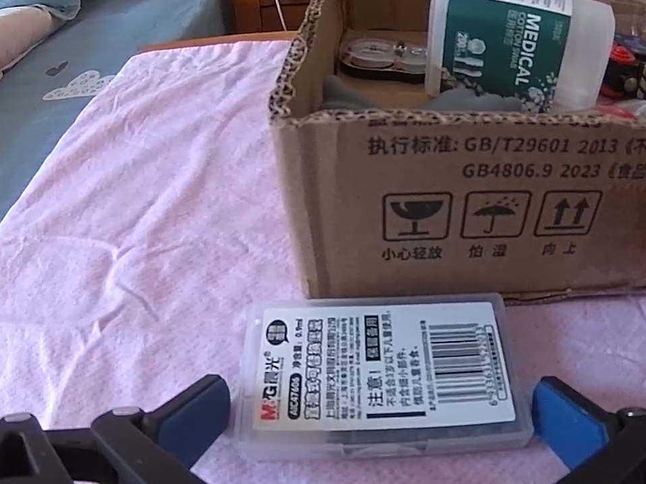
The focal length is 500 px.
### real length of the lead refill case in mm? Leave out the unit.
83

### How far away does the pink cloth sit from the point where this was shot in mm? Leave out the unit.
184

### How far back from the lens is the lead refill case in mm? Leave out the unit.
148

